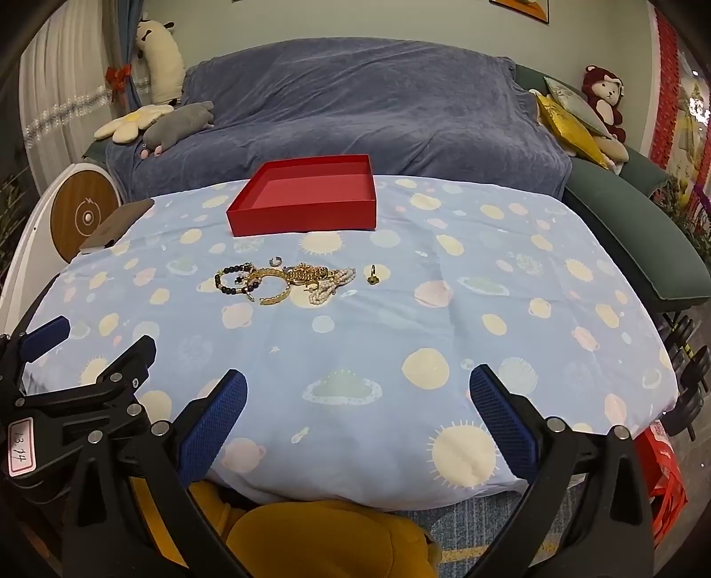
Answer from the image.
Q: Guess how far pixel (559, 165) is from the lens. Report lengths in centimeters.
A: Estimated at 88.9 cm.
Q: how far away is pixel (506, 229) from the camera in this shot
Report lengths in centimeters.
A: It's about 44.1 cm away.
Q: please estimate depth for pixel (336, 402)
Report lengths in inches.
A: Depth: 9.2 in.
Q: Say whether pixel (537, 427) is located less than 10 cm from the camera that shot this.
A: Yes
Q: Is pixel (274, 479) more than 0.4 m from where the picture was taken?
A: No
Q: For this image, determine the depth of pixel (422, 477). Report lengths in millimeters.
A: Looks like 180 mm.
